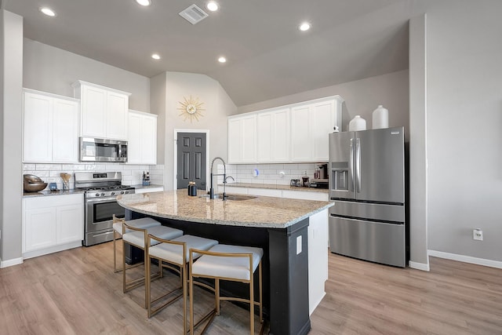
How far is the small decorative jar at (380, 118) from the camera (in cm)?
330.1
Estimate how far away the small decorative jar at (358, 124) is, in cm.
351.4
